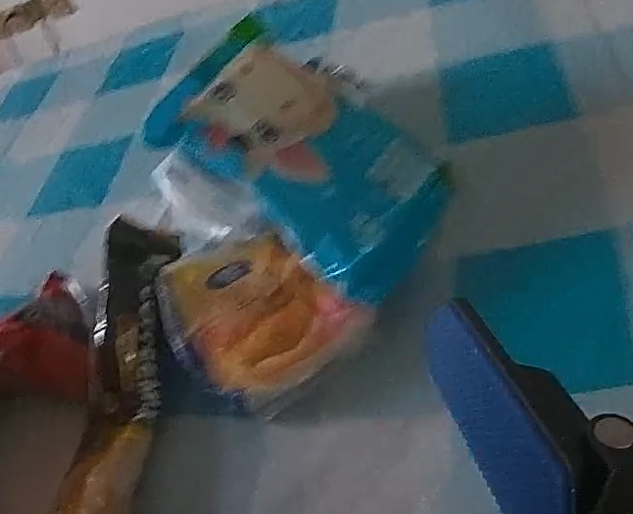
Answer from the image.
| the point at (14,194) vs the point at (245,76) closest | the point at (245,76) |
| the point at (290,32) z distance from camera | 34 cm |
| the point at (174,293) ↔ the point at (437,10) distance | 21 cm |
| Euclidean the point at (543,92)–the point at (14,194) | 30 cm |
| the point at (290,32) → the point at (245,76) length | 16 cm |
